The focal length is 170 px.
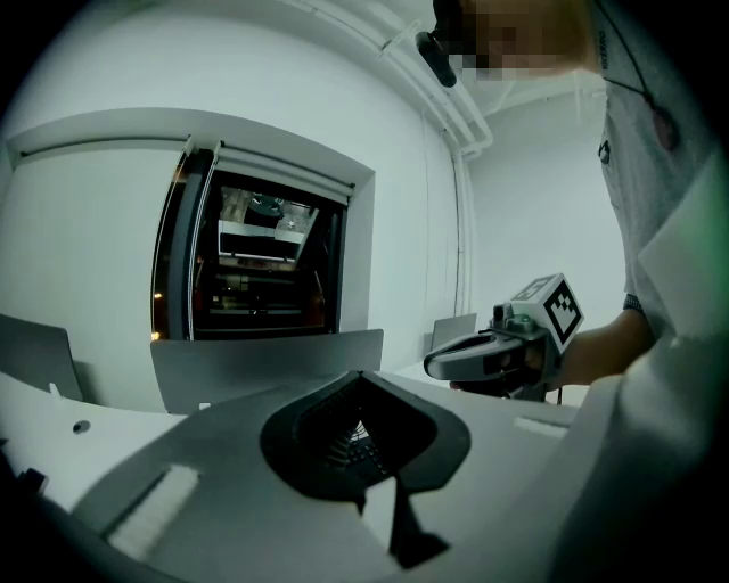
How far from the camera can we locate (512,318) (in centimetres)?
16.9

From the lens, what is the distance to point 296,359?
1.665 feet

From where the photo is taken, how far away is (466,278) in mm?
1453

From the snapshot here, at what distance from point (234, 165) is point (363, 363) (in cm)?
103.0

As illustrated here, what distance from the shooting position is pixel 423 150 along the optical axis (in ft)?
3.655

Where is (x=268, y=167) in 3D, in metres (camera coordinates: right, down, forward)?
(-0.433, -0.548, 0.640)

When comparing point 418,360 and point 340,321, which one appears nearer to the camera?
point 340,321

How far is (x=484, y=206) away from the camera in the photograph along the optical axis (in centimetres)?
147.2

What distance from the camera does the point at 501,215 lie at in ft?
4.416

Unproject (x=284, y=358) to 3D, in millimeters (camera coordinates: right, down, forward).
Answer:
(-243, 222, 484)

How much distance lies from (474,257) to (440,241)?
58.8 centimetres

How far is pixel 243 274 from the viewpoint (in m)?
1.205

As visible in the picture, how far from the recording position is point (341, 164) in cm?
73.1

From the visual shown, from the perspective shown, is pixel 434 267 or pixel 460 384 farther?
pixel 434 267

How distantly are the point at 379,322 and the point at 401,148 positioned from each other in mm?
1104

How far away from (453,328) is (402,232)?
30.55 inches

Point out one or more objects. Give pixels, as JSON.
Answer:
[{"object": "dark pendant", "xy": [663, 130]}, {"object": "dark glazed window", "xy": [268, 267]}, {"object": "white wall", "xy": [103, 229]}]
